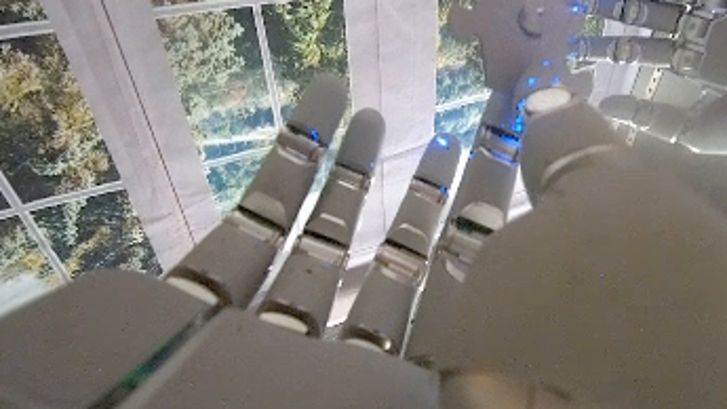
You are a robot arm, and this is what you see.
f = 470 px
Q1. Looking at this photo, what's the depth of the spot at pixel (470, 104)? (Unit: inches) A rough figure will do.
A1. 33 inches

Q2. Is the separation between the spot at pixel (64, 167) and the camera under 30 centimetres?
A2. no

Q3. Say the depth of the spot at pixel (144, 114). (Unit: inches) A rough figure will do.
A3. 26 inches

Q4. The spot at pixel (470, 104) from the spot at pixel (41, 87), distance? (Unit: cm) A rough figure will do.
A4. 61 centimetres

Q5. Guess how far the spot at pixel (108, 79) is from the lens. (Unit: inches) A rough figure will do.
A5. 24 inches

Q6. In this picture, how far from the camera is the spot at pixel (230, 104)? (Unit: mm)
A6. 686 millimetres

